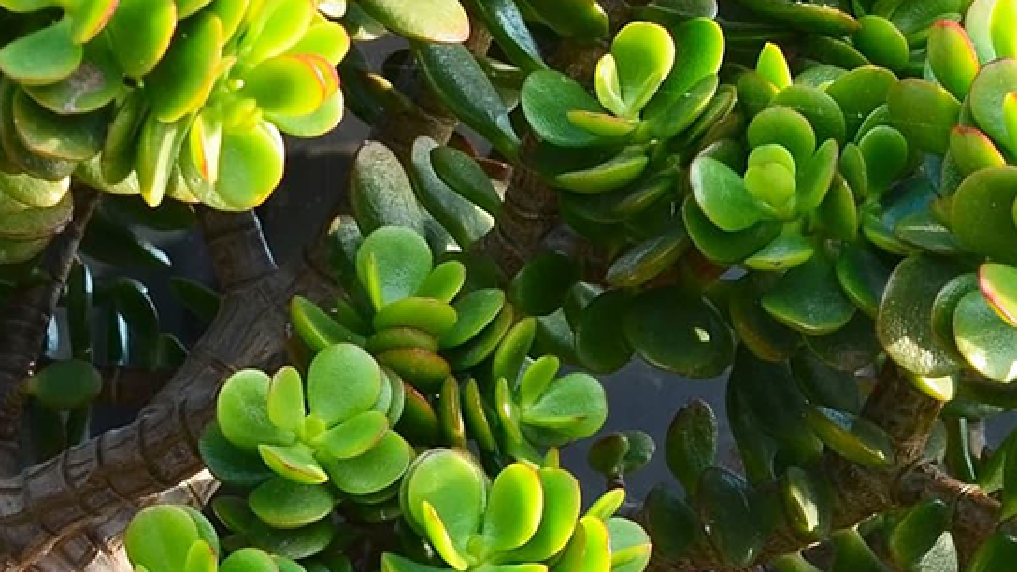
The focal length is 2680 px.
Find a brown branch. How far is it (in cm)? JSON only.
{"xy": [163, 423], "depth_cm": 88.5}
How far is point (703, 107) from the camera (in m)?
0.69
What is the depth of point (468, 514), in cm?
68.8
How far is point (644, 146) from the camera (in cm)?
70.9
